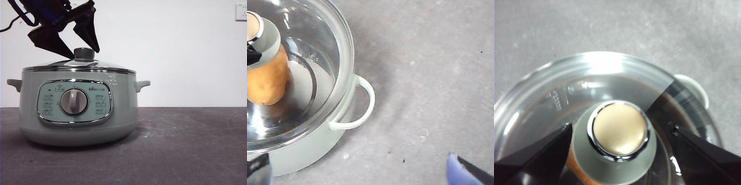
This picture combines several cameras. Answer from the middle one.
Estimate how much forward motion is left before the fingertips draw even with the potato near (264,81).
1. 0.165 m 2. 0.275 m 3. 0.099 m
2.
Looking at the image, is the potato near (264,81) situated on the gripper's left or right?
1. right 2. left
2.
